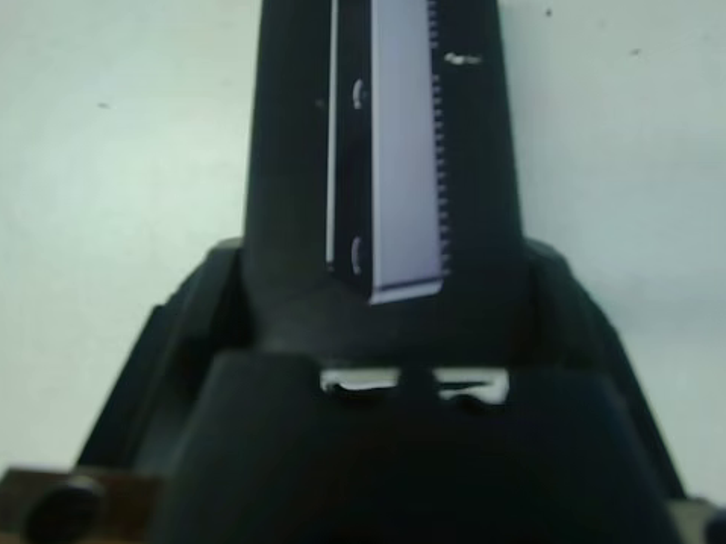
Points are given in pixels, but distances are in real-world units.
How long would a straight line from the spot at pixel x=18, y=20 to the spot at pixel x=626, y=62 be?
7.9 inches or so.
How long would a straight line from the spot at pixel x=188, y=156 to the silvery-grey strip at x=400, y=143 be?
3.3 inches or so.
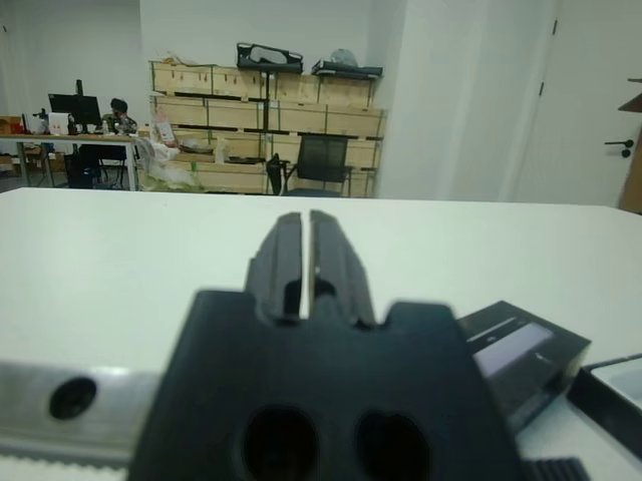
How long would a straight line from the person at x=118, y=111 to the spot at pixel x=438, y=275 be?
137.0 inches or so.
How long would a straight line from the spot at pixel x=560, y=19 to the spot at pixel x=511, y=171 be?
46.4 inches or so.
